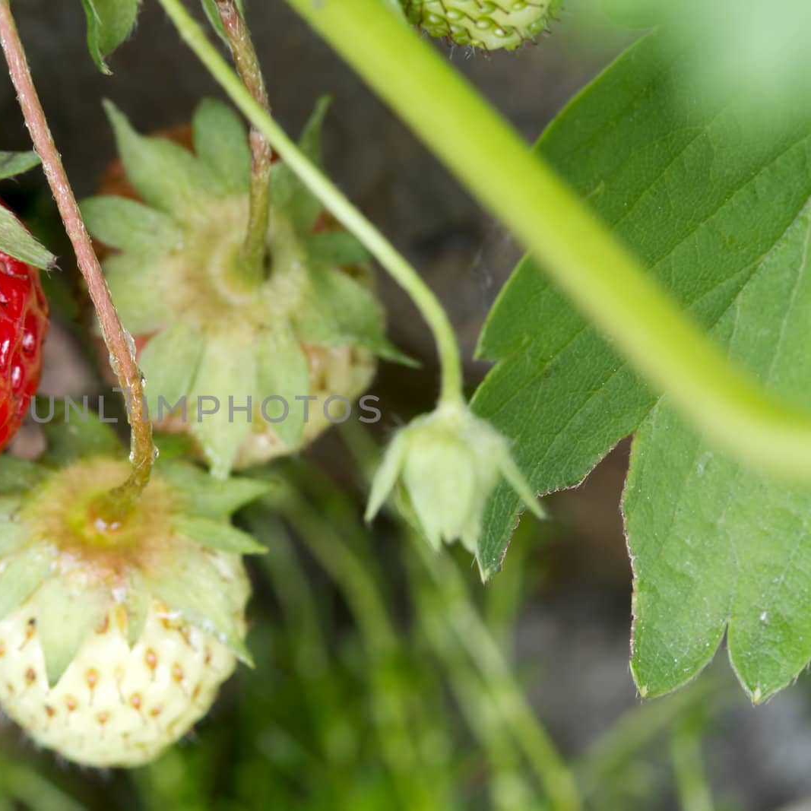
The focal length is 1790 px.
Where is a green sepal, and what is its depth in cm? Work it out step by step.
Pixel: (223, 388)
Edges: (221, 478), (229, 334)
Apparent size = sqrt((229 - 221)^2 + (478 - 334)^2) = 144 px
Actual size: about 1.2 cm
Depth = focal length * actual size / apparent size = 1790 * 1.2 / 144 = 14.9 cm
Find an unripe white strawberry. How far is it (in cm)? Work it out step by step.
Pixel: (101, 597)
Edges: (74, 419), (128, 765)
Apparent size = sqrt((128 - 74)^2 + (765 - 419)^2) = 350 px
Actual size: about 2.9 cm
Depth = focal length * actual size / apparent size = 1790 * 2.9 / 350 = 14.8 cm
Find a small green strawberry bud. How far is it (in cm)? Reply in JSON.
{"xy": [448, 474], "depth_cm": 11.7}
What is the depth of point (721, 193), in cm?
13.8
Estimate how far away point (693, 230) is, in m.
0.14
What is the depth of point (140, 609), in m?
0.15
